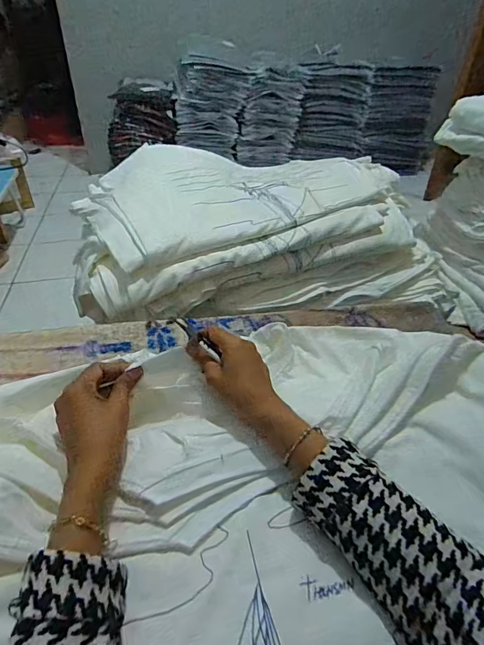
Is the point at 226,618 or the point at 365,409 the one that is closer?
the point at 226,618

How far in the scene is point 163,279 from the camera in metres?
0.627

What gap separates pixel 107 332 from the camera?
1.857 feet

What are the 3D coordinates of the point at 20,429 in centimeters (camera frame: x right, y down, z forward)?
(-22.2, 10.7, 41.0)

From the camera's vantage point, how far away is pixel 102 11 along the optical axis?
6.563 feet

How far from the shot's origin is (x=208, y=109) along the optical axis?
6.388 ft

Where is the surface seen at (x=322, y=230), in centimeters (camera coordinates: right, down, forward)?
(15.0, -17.0, 75.9)

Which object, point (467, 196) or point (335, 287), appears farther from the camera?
point (467, 196)

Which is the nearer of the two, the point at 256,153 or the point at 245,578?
the point at 245,578

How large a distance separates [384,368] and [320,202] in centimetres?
44.1

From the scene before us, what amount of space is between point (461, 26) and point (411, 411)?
6.632 feet

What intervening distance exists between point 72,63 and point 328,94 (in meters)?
1.348

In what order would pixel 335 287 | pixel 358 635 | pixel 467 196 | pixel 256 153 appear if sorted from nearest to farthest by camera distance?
pixel 358 635 → pixel 335 287 → pixel 467 196 → pixel 256 153

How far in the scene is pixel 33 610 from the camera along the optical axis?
28.6cm

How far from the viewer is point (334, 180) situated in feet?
2.822

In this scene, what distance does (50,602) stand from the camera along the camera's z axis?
290mm

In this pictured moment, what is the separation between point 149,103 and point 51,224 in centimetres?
76.1

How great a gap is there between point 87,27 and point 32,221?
41.33 inches

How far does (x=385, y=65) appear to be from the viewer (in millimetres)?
2023

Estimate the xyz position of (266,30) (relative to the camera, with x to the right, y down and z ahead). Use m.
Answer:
(0.114, -1.360, 1.909)

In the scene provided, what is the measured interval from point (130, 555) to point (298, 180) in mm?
714

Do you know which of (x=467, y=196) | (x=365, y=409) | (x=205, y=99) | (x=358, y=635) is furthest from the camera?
(x=205, y=99)

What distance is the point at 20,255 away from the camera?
155.1 cm
